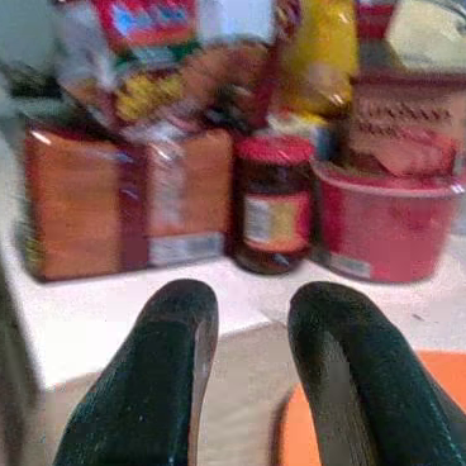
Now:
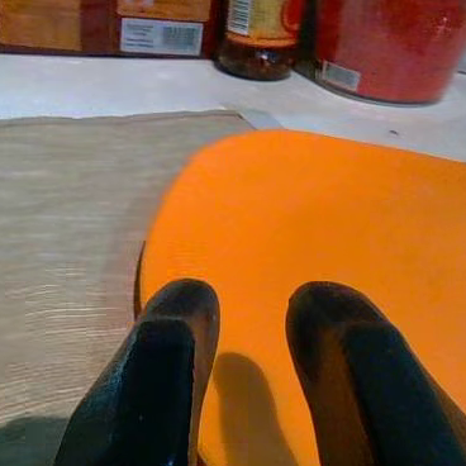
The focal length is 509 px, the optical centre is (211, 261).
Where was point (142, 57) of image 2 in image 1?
[170, 265]
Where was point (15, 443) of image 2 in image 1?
out of view
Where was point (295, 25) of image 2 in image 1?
[306, 230]
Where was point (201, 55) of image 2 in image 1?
[221, 254]
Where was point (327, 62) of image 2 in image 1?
[338, 256]
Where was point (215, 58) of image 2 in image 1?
[235, 257]
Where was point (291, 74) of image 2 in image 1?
[307, 264]
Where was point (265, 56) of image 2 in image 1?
[283, 259]
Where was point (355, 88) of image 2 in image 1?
[366, 274]
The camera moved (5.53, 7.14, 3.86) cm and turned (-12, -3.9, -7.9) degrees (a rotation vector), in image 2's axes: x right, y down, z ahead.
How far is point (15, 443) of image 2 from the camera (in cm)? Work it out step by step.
In image 1: out of view, so can't triangulate
Depth by eye ≈ 12.9 cm
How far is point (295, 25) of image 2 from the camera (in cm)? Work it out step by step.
In image 1: (306, 230)
Lens distortion: small
Without the rotation = (306, 230) rotated by (12, 3.9, 7.9) degrees = (357, 136)
Disparity in y = 136 − 25 = 111 px
Pixels from centre = 136 − 261 = -125 px
Depth = (focal length × move down − pixels from centre × move ahead) ÷ disparity = (509 × 7.14 − (-125) × 3.86) ÷ 111 = (3634.26 − (-482.5)) ÷ 111 = 4116.76 ÷ 111 = 37.1 cm
